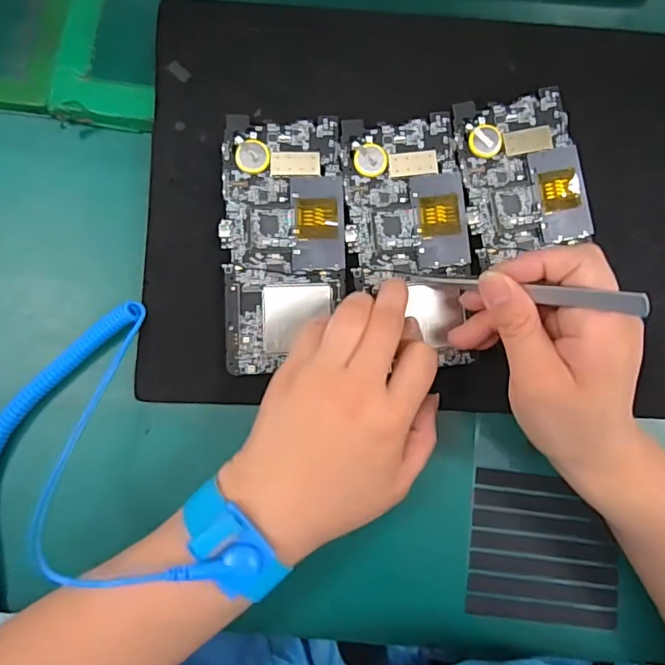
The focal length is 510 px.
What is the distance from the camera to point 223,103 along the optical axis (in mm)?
305

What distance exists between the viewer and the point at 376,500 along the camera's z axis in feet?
0.887

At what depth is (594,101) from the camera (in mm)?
297

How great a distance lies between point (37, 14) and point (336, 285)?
263 millimetres

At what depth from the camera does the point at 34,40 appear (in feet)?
1.035

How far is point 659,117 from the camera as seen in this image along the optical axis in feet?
0.988

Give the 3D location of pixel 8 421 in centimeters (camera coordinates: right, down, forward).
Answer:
(-18.7, 4.9, 31.3)

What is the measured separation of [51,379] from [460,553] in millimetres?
265

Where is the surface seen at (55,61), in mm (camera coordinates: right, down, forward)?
(-178, -177, 316)

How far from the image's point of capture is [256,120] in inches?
11.91

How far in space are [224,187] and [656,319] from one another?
0.285m

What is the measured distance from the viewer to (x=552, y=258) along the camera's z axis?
232mm

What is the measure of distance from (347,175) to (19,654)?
0.933ft

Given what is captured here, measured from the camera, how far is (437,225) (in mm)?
306

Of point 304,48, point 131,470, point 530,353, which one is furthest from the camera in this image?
point 131,470

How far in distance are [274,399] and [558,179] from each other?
8.48 inches

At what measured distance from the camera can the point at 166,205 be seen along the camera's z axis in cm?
31.4

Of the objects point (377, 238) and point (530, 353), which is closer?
point (530, 353)

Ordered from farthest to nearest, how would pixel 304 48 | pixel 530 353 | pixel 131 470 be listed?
pixel 131 470 → pixel 304 48 → pixel 530 353

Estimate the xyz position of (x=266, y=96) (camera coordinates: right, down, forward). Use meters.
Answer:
(-0.041, -0.150, 0.307)

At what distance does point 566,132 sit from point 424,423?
20.0cm

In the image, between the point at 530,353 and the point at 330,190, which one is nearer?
the point at 530,353
